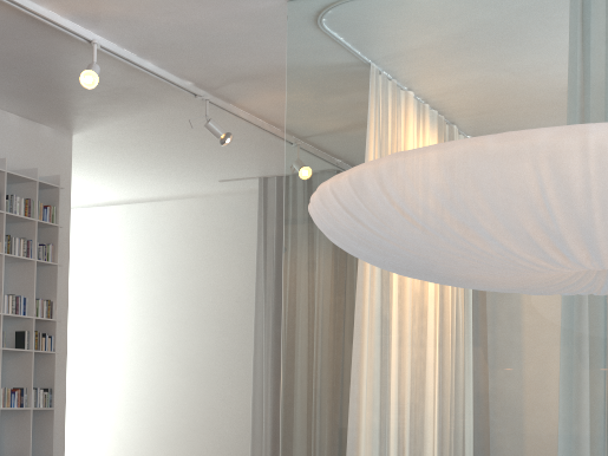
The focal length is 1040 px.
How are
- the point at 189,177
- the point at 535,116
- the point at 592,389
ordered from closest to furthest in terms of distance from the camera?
1. the point at 592,389
2. the point at 535,116
3. the point at 189,177

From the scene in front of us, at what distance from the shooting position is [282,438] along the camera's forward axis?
13.6 feet

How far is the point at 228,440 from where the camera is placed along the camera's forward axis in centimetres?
797

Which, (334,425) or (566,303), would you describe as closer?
(566,303)

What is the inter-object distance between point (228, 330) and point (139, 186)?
4.31 ft

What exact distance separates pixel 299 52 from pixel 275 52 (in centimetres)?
71

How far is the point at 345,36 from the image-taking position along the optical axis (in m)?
4.31

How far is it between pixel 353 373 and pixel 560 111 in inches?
48.4

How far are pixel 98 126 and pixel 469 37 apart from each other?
3011mm

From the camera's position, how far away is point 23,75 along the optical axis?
5430mm

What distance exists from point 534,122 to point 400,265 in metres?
1.57

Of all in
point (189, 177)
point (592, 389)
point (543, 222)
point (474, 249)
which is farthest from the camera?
point (189, 177)

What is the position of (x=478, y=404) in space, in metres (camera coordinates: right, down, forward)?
(0.64, 0.65, 3.83)

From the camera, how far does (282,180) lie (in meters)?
7.72

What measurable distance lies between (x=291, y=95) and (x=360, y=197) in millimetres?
2173

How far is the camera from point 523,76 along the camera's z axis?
3958mm

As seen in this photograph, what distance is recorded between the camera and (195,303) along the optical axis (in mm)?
8286

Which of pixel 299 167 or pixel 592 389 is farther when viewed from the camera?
pixel 299 167

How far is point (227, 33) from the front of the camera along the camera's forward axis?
15.9 ft

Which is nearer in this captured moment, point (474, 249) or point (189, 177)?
point (474, 249)

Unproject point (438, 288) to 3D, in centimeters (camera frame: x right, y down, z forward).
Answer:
(51, 23, 397)

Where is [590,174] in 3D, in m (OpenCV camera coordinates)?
(0.52, -0.09, 1.94)

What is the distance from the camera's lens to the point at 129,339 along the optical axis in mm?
8511
